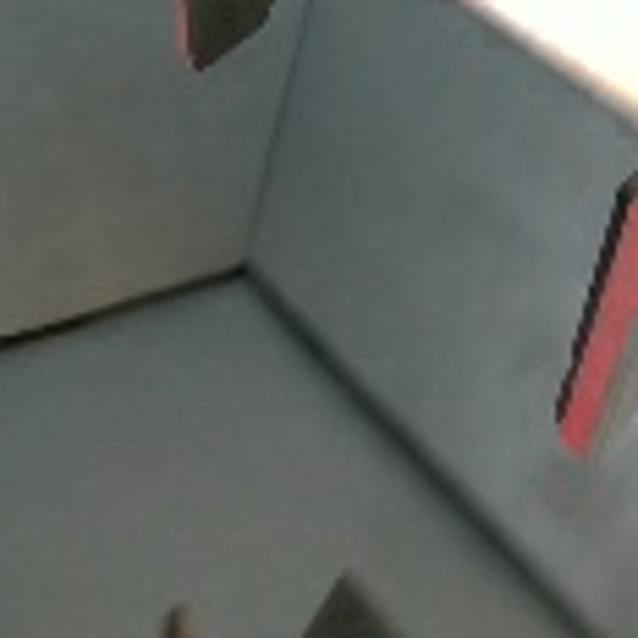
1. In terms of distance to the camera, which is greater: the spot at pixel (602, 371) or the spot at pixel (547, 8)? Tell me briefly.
The spot at pixel (547, 8), I'd say.
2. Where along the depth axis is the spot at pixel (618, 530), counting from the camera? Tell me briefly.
Roughly 0.440 metres from the viewpoint.
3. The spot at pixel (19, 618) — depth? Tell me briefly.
The depth is 0.352 metres.
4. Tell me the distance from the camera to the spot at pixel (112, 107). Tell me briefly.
Somewhere near 0.513 metres.
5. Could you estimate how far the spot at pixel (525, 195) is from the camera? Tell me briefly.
Close to 0.523 metres.
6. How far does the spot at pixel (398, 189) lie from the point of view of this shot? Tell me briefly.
It's roughly 0.552 metres from the lens.
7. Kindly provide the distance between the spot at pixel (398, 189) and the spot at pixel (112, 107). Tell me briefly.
About 0.179 metres apart.
